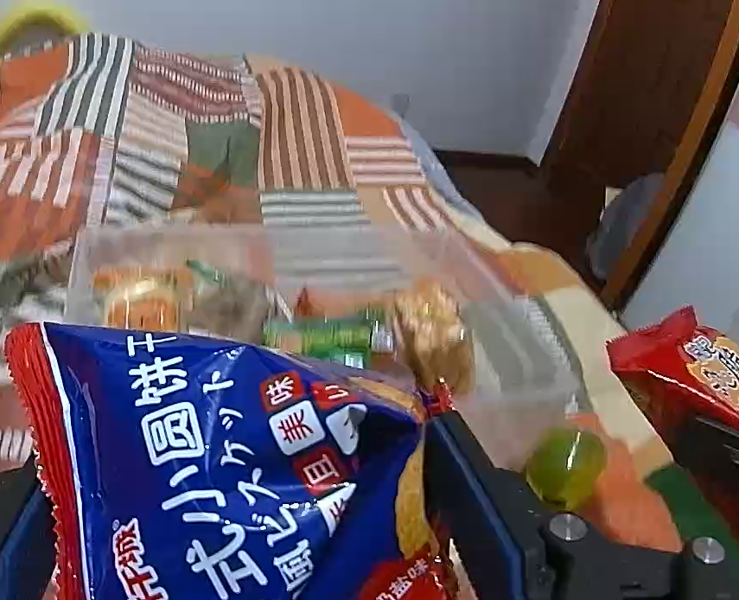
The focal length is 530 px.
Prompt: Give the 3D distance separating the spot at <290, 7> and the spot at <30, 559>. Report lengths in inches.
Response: 66.1 in

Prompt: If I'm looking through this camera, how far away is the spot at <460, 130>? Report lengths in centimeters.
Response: 213.9 cm

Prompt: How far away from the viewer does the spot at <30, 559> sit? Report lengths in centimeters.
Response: 6.7 cm

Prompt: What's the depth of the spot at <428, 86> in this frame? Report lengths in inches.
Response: 75.1 in

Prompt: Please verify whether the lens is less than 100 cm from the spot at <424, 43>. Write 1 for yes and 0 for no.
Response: 0

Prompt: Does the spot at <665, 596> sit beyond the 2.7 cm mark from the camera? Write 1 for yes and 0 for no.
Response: 1

